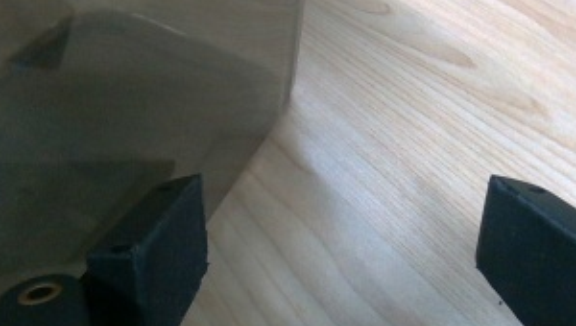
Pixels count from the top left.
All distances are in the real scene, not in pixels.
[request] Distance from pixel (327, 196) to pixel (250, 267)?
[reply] 3.7 cm.
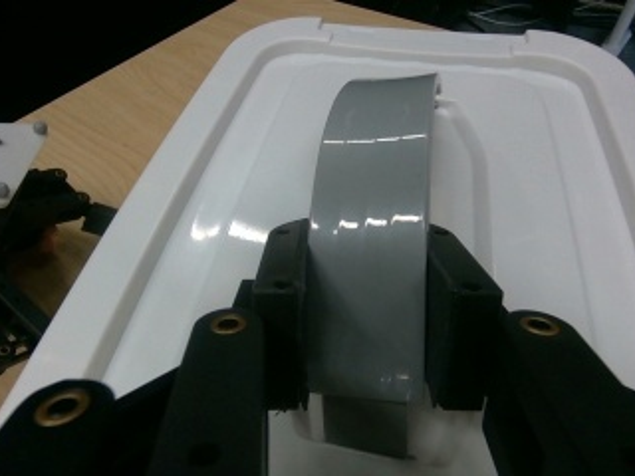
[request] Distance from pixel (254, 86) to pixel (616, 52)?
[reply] 185.5 cm.
